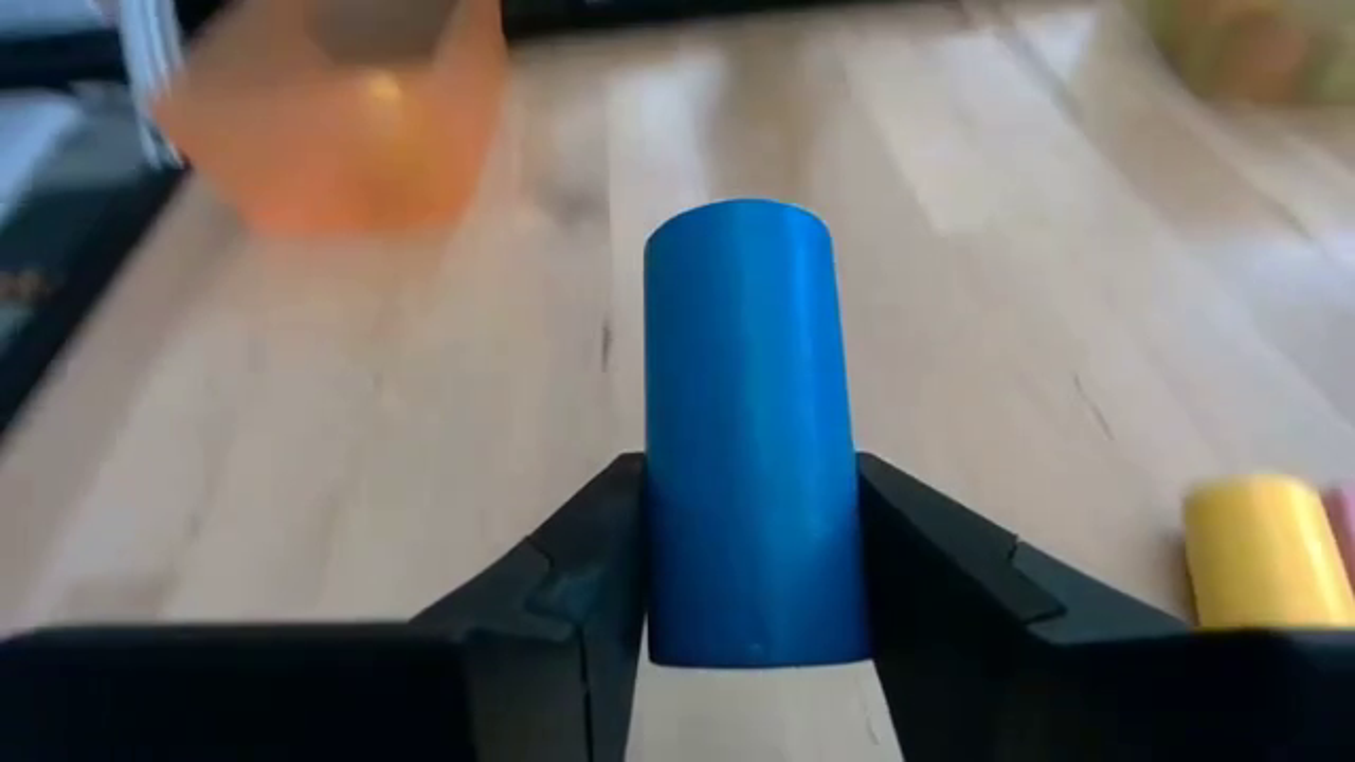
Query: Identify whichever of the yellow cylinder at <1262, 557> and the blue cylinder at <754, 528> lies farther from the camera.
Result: the yellow cylinder
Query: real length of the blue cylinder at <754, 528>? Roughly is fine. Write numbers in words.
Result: six centimetres
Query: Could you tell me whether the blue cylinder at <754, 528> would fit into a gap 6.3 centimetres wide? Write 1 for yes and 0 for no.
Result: 1
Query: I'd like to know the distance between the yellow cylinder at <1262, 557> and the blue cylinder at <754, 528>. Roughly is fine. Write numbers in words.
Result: sixteen centimetres
